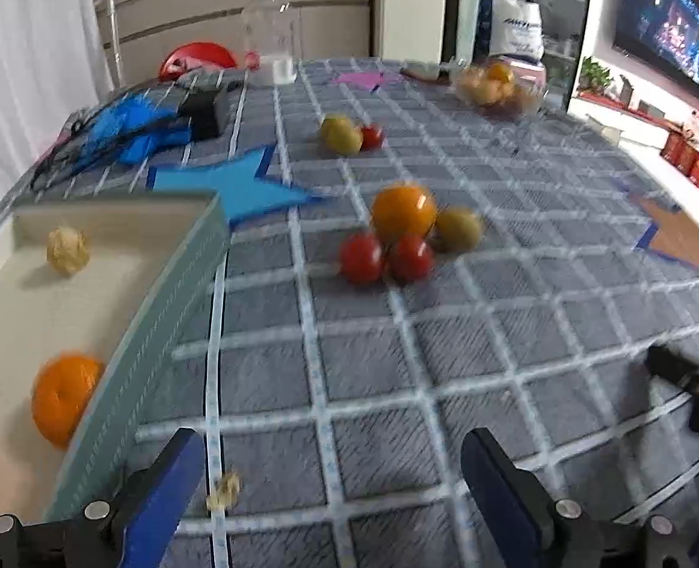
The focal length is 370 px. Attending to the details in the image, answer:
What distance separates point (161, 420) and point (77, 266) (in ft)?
0.411

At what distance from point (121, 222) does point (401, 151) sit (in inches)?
8.62

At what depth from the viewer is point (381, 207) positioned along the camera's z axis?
19.2cm

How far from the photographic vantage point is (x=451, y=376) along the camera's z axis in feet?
0.481

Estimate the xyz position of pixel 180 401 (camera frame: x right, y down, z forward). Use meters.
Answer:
(-0.070, 0.047, 0.135)

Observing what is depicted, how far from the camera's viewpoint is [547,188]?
0.268 metres

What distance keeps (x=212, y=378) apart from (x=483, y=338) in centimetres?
12.1

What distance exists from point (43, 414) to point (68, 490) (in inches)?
1.25

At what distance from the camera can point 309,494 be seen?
4.39 inches

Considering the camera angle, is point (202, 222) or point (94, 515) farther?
point (202, 222)

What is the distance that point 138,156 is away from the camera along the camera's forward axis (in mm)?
285

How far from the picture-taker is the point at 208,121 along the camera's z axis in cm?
30.5

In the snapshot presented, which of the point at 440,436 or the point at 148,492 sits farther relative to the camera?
the point at 440,436

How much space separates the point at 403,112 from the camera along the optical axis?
14.48 inches

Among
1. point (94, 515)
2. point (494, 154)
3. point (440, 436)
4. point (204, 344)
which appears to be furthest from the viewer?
point (494, 154)

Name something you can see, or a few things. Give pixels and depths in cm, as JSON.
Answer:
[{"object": "checked tablecloth", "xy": [401, 376], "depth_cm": 14.7}]

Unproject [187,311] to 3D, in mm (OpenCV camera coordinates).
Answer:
(-75, 11, 161)

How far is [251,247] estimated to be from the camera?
0.202 m
